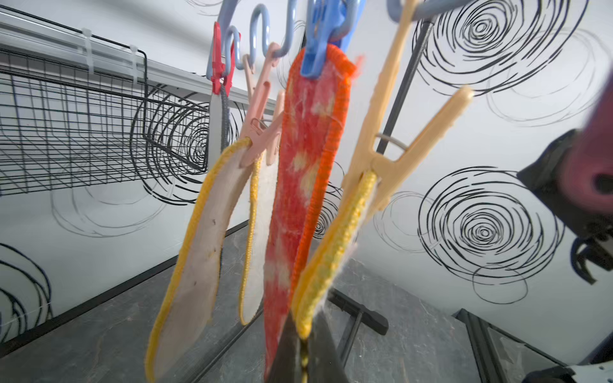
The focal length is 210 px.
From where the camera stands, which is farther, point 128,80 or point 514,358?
point 514,358

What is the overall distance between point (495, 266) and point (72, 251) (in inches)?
38.47

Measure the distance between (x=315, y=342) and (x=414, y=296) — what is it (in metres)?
0.71

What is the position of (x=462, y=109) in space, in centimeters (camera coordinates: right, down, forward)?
(4.9, -2.4, 6.6)

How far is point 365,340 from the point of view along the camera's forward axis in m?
0.48

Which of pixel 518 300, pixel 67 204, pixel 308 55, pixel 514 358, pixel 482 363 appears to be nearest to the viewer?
pixel 308 55

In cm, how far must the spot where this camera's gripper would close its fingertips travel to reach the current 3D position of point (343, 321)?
48.1

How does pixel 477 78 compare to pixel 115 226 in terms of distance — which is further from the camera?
pixel 477 78

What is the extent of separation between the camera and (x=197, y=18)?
0.40 m

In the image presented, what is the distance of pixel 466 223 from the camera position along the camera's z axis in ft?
2.00

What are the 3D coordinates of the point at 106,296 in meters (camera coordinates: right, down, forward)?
(-0.386, 0.186, 0.416)

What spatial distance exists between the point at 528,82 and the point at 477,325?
607 mm

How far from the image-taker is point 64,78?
277 millimetres

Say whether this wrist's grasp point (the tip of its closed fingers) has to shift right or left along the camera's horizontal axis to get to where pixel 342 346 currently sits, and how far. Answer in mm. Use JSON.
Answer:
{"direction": "right", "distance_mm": 79}

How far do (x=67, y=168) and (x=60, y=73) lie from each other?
0.14 m

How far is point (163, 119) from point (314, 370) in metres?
0.51

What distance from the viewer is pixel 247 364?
37.3cm

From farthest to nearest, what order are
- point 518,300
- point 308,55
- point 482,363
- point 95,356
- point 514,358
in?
point 518,300 > point 514,358 > point 482,363 > point 95,356 > point 308,55

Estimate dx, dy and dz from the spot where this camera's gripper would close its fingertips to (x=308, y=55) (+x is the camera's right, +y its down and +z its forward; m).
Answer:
(0.002, -0.111, 0.004)

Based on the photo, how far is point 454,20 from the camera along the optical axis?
1.767 feet

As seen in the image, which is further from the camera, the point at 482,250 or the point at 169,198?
the point at 482,250

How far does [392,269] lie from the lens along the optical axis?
733mm

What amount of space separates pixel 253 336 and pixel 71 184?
15.72 inches

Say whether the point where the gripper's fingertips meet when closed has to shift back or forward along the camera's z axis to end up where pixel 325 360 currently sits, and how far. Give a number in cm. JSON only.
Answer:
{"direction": "back", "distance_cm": 3.2}

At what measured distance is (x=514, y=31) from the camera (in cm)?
49.6

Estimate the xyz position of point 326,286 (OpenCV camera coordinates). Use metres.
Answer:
(0.008, 0.030, 0.074)

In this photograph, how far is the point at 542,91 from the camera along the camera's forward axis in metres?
0.49
